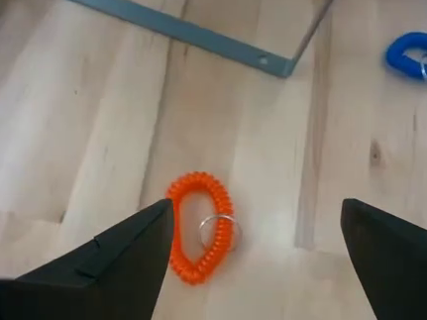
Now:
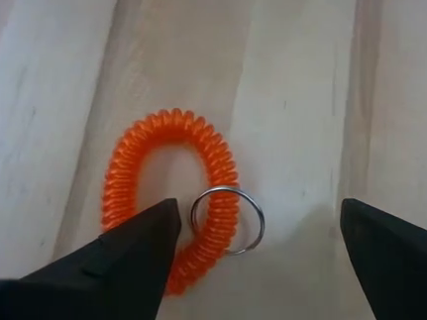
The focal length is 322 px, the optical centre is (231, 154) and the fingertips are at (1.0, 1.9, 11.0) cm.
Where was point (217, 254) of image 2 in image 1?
[219, 258]
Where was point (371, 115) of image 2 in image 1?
[319, 168]
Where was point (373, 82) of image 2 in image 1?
[321, 148]
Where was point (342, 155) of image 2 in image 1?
[299, 196]
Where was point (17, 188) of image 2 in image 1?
[104, 216]
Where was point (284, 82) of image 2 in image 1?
[263, 151]
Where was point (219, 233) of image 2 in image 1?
[221, 245]
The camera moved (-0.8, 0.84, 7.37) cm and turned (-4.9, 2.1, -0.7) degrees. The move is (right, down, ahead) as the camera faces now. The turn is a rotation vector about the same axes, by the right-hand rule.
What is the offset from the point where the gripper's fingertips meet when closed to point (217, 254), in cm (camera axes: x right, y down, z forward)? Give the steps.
Same point in image 1: (219, 258)
Lens distortion: small
Without the rotation = (219, 258) rotated by (4.9, -2.1, 0.7) degrees = (206, 228)
Shift in y = 228 − 254 = -26 px
Pixels from centre = 228 − 154 = 74 px
Depth = (focal length × move down − pixels from centre × move ahead) / shift = (322 × 0.84 − 74 × 7.37) / (-26) = (270.48 − 545.38) / (-26) = -274.9 / (-26) = 10.6 cm
Right of the camera = (x − centre x) × depth / focal length = (217 − 231) × 10.6 / 322 = -0.5 cm
Down from the camera = (y − centre y) × depth / focal length = (254 − 154) × 10.6 / 322 = 3.3 cm
Offset = (right, down, depth) − fingertips = (-0.5, 3.3, 10.6) − (1.0, 1.9, 11.0) = (-1.5, 1.4, -0.4) cm
If I closed now, would that point be between the fingertips? maybe
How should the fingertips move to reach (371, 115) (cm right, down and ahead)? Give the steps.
Same point in image 1: (319, 168)
Lens distortion: small
Without the rotation = (319, 168) rotated by (4.9, -2.1, 0.7) degrees = (306, 141)
Shift in x = 306 − 371 = -65 px
Pixels from centre = 306 − 231 = 75 px
Depth = (focal length × move right − pixels from centre × move ahead) / shift = (322 × (-0.8) − 75 × 7.37) / (-65) = (-257.6 − 552.75) / (-65) = -810.35 / (-65) = 12.5 cm
Right of the camera = (x − centre x) × depth / focal length = (371 − 231) × 12.5 / 322 = 5.4 cm
Down from the camera = (y − centre y) × depth / focal length = (115 − 154) × 12.5 / 322 = -1.5 cm
Offset = (right, down, depth) − fingertips = (5.4, -1.5, 12.5) − (1.0, 1.9, 11.0) = (4.4, -3.4, 1.5) cm
If I closed now, would that point be between the fingertips? no
